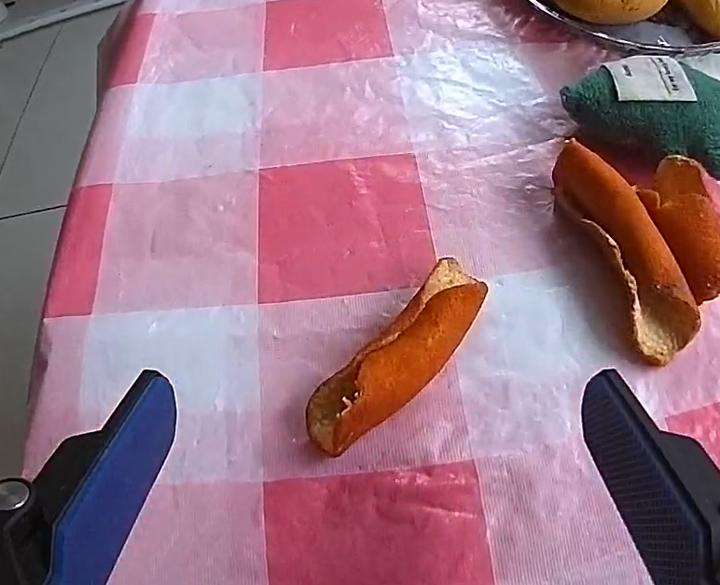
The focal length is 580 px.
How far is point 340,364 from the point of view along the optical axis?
16.2 cm

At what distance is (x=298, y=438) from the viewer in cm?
15.2

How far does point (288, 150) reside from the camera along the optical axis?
0.670ft

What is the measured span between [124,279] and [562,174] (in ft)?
0.49

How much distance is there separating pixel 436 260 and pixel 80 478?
0.12 meters

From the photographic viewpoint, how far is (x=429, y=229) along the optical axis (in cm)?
18.3

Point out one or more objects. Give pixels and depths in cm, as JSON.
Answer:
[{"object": "pink-checked table", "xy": [369, 560], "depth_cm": 13.5}, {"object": "green plush toy", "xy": [658, 117], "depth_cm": 17.3}, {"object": "curled orange peel", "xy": [397, 364], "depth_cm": 14.7}]

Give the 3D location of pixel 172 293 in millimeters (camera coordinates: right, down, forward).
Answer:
(-60, 1, 177)

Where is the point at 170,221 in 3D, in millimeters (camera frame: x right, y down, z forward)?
(-66, -24, 191)

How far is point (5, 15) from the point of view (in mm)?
1099

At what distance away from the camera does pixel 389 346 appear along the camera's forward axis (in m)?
0.15

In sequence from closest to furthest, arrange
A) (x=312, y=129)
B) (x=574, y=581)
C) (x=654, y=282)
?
1. (x=574, y=581)
2. (x=654, y=282)
3. (x=312, y=129)

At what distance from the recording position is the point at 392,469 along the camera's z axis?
0.15 m

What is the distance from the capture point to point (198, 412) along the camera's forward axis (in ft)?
0.52

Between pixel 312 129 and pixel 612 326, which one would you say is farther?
pixel 312 129

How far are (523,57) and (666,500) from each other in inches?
7.73

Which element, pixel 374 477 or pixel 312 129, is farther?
pixel 312 129

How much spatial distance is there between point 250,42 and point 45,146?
0.81m
